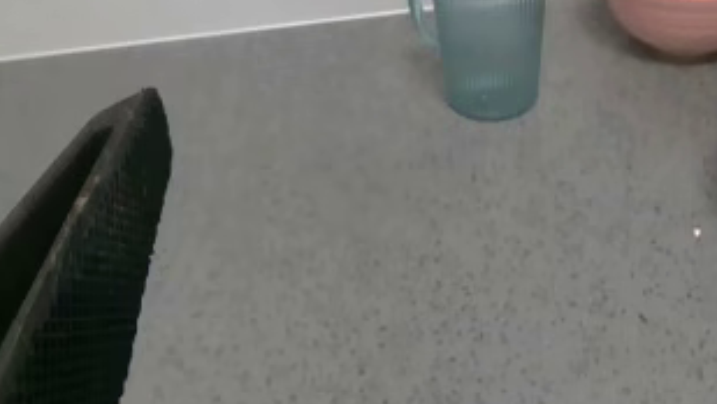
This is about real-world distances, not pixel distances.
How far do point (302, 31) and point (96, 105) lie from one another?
20.4 centimetres

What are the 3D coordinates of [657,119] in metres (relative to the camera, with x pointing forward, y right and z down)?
(0.543, 0.223, -0.061)

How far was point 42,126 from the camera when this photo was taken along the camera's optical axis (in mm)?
658

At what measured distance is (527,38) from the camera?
0.528 m

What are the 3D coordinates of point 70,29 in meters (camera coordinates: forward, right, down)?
(0.753, -0.288, -0.175)

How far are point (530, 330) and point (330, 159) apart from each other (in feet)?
0.699

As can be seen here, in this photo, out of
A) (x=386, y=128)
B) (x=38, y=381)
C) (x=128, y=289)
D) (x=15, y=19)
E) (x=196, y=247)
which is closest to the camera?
(x=38, y=381)

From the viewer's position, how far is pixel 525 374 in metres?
0.396

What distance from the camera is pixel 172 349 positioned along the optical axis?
1.461 ft

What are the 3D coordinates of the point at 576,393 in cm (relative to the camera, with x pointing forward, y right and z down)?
(38.3, 11.1, 9.6)

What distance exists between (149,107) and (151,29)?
67.9cm

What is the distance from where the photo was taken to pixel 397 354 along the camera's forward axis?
16.45 inches

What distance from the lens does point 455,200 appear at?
1.665ft

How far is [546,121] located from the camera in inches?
22.06

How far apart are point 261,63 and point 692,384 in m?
0.461

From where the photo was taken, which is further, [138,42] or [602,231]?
[138,42]

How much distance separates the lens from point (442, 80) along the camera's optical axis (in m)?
0.625

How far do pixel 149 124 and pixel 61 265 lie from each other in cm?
3.4

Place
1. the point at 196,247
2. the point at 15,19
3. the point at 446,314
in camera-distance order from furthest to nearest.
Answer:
the point at 15,19
the point at 196,247
the point at 446,314

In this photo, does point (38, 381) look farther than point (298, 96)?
No

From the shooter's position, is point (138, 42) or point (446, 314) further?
point (138, 42)

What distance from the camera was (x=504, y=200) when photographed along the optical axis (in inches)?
19.70

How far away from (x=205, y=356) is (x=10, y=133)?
33.9cm
